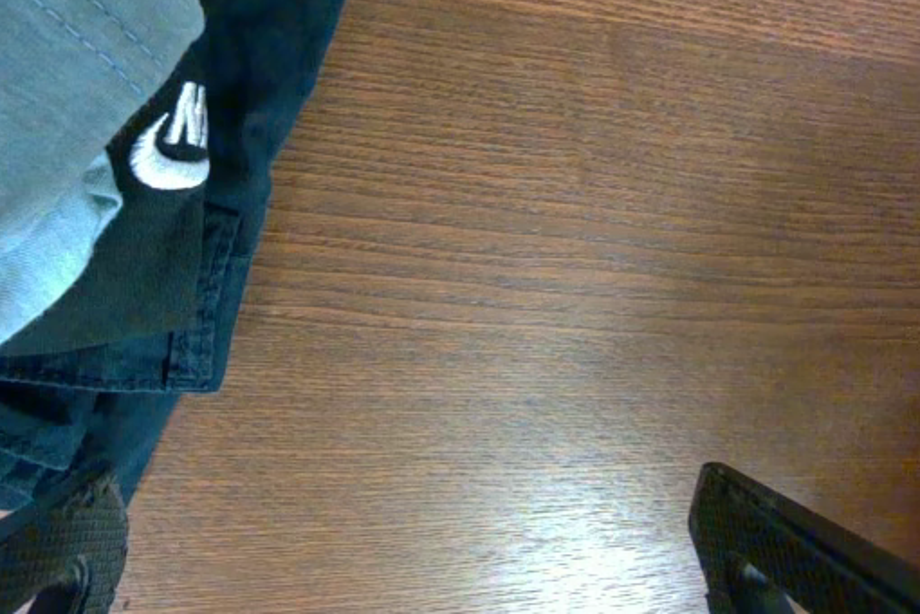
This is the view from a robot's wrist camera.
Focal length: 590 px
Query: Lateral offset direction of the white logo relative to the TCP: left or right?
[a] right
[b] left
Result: b
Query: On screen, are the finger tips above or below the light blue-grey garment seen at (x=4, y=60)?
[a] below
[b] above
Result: a
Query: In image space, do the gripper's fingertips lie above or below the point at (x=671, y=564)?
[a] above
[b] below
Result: a
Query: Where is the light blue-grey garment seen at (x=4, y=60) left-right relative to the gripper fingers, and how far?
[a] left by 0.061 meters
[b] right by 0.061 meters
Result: a
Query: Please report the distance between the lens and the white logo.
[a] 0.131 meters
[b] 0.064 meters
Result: a
